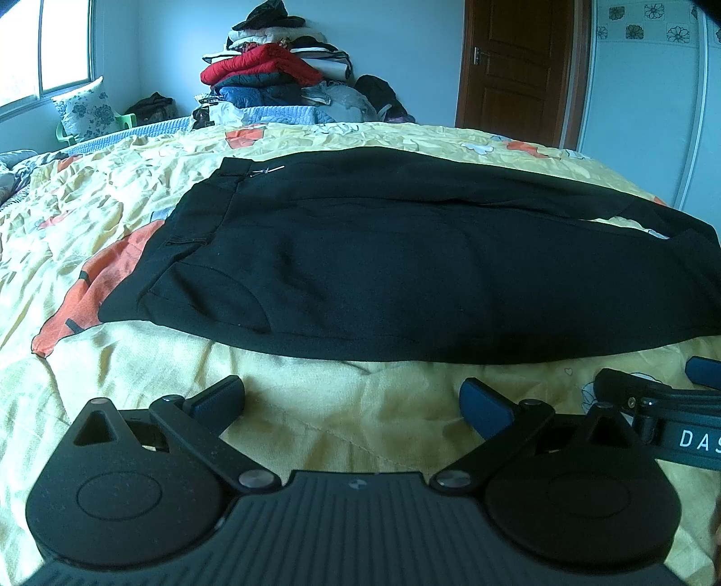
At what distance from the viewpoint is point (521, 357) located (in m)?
0.155

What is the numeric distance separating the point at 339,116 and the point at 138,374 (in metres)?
1.953

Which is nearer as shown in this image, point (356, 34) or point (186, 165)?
point (186, 165)

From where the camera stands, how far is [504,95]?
6.444 ft

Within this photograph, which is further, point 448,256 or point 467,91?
point 467,91

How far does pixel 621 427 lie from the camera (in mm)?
63

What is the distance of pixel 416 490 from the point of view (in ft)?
0.187

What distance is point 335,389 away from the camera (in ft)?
0.471

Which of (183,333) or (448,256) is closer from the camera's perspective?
(183,333)

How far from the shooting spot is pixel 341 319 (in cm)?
17.4

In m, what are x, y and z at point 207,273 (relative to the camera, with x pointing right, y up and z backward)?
(-0.097, 0.020, -0.205)

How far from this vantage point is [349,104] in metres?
1.773

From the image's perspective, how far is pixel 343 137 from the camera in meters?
0.540

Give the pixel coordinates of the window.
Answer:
[45, 50]

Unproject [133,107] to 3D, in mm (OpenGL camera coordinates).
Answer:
(-1796, 1591, -1923)

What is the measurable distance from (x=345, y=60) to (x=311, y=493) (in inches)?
96.99

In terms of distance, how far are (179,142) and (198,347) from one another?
25.26 inches

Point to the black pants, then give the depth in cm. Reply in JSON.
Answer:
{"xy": [406, 271], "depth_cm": 20.9}

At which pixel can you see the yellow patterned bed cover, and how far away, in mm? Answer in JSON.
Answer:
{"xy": [338, 406], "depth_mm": 137}

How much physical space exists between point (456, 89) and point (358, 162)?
7.647 feet
